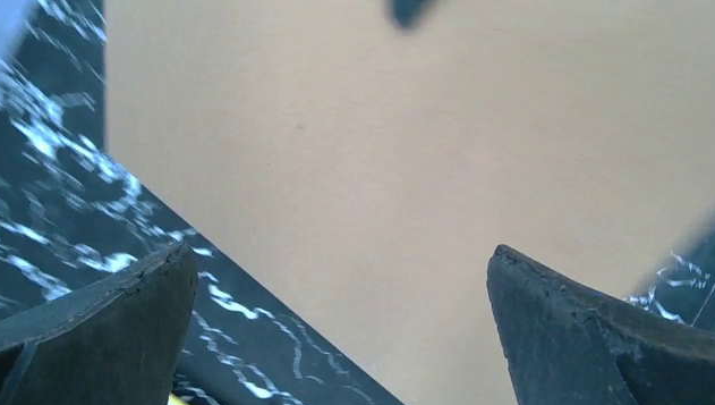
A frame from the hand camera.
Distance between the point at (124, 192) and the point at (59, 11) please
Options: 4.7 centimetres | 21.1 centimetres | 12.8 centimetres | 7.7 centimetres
21.1 centimetres
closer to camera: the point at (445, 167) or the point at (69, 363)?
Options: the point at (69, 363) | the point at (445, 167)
the point at (69, 363)
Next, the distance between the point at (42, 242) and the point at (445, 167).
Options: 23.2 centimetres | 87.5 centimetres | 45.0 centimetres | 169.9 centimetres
45.0 centimetres
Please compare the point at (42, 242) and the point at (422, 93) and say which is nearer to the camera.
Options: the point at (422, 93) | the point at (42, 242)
the point at (422, 93)
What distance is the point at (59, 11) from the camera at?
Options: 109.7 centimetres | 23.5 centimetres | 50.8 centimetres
50.8 centimetres
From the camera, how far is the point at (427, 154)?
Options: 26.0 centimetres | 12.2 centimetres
26.0 centimetres
